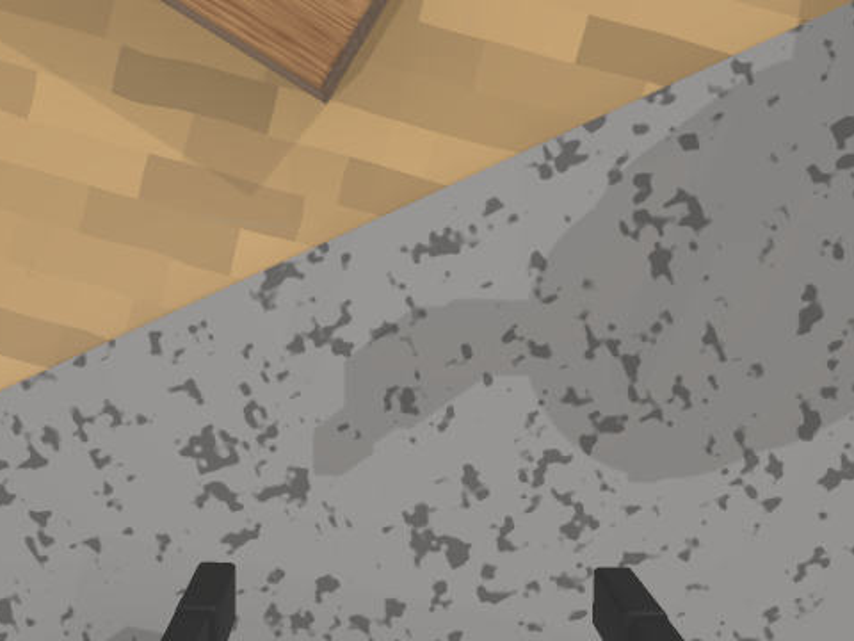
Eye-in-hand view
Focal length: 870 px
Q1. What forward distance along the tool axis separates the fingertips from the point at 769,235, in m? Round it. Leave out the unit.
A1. 0.05

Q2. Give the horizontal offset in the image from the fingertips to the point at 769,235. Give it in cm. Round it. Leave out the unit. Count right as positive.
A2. 9

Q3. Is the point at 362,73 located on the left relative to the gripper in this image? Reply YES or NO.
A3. YES.

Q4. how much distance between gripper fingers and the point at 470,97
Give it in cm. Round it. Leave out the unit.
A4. 12

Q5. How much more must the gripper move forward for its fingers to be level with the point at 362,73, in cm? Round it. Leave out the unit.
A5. 6

